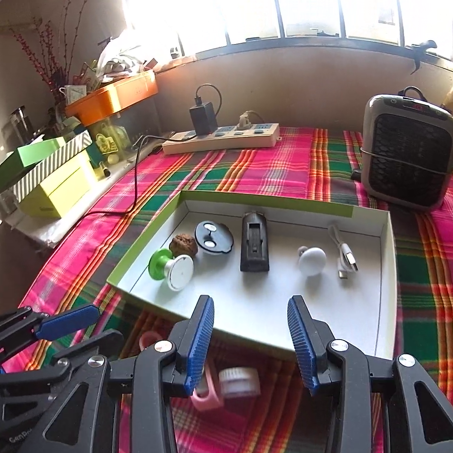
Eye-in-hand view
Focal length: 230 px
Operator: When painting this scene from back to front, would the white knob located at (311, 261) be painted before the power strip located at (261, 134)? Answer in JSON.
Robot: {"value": "no"}
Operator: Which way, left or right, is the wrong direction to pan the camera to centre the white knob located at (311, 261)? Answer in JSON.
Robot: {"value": "left"}
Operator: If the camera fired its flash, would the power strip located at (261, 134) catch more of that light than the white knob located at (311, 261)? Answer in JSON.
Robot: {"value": "no"}
